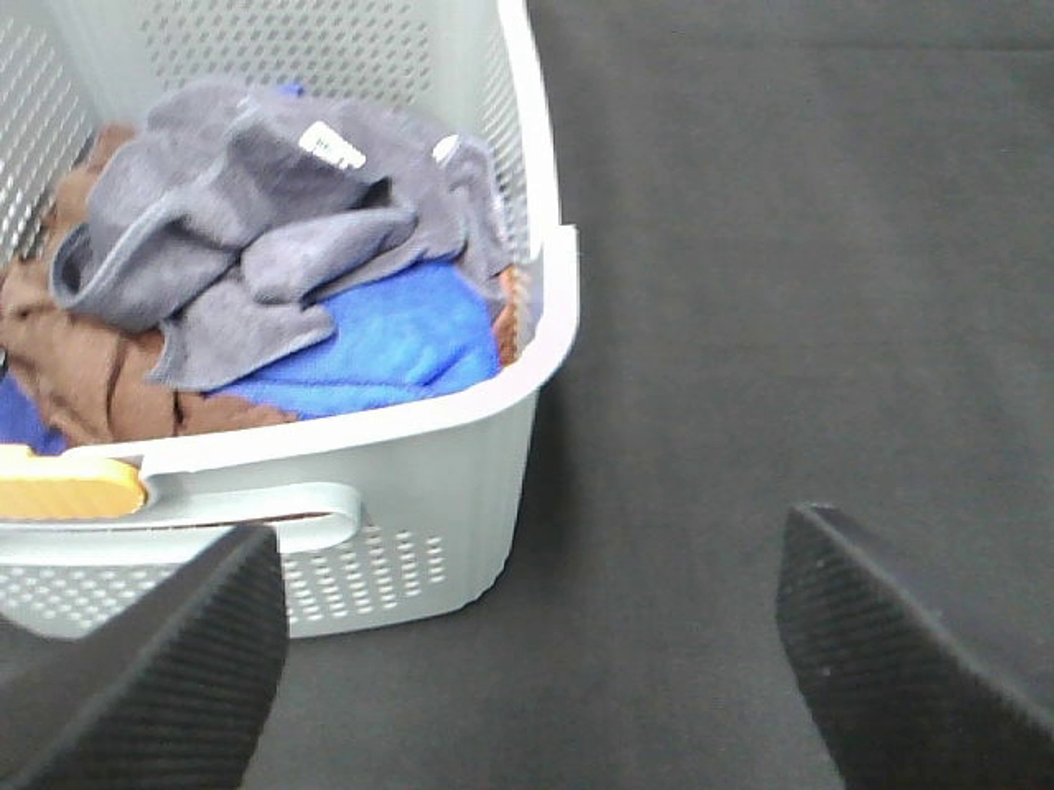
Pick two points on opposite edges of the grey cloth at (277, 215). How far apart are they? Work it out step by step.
Real span ~ 23.3 cm
Opposite edges: (51, 276), (487, 159)
Apparent span = sqrt((487 - 51)**2 + (276 - 159)**2) = 451 px
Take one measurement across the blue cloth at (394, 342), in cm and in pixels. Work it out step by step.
Real span ~ 12.4 cm
Opposite edges: (243, 398), (486, 310)
Apparent span = sqrt((486 - 243)**2 + (398 - 310)**2) = 258 px
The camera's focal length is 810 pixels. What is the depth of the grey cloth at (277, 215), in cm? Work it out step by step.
Depth = focal length * real span / apparent span = 810 * 23.3 / 451 = 41.8 cm
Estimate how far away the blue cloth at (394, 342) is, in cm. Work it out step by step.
Depth = focal length * real span / apparent span = 810 * 12.4 / 258 = 38.9 cm
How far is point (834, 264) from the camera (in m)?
0.528
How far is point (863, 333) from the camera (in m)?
0.494
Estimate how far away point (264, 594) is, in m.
0.111
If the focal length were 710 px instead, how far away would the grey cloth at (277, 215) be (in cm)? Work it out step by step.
Depth = focal length * real span / apparent span = 710 * 23.3 / 451 = 36.7 cm
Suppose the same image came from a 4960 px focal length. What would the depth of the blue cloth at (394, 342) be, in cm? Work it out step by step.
Depth = focal length * real span / apparent span = 4960 * 12.4 / 258 = 238.4 cm
